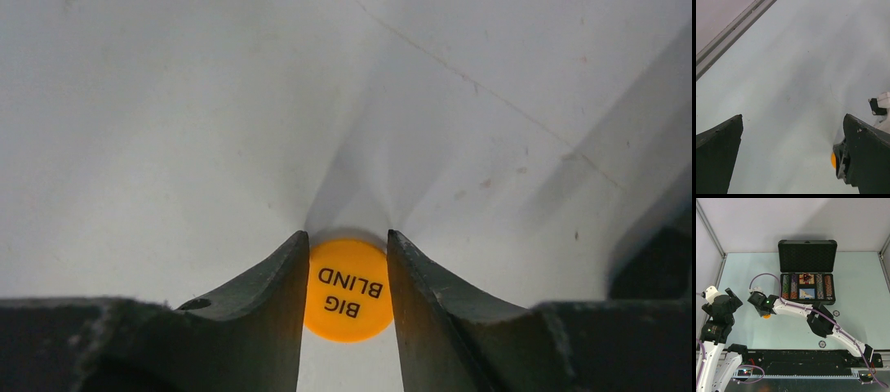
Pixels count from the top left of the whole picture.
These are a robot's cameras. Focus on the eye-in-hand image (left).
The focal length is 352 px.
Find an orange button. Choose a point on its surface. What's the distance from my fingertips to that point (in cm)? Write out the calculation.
Where the fingertips would meet: at (347, 237), depth ≈ 14.9 cm
Orange button: at (347, 290), depth ≈ 15.0 cm
Ahead = object depth - fingertip depth = 15.0 - 14.9 = 0.1 cm
Right of the fingertips ≈ 0.0 cm
Down from the fingertips ≈ 2.2 cm
Straight-line distance = sqrt(ahead^2 + right^2 + down^2) = sqrt(0.1^2 + 0.0^2 + 2.2^2) = 2.2 cm
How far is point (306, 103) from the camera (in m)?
0.14
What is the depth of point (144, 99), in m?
0.14
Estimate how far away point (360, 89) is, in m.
0.14
